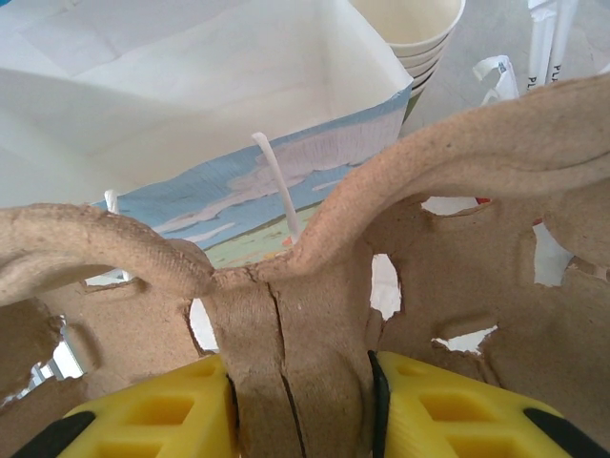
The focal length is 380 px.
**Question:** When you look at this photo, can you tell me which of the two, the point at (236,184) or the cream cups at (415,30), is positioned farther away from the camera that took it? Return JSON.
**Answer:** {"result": "cream cups at (415,30)"}

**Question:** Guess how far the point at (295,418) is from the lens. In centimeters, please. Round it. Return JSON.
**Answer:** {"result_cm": 7}

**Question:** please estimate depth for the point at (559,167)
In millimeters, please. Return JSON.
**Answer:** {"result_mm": 68}

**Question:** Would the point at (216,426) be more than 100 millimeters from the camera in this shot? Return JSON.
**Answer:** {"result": false}

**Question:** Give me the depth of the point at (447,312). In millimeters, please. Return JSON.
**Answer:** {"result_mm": 92}

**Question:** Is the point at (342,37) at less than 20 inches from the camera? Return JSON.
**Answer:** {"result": true}

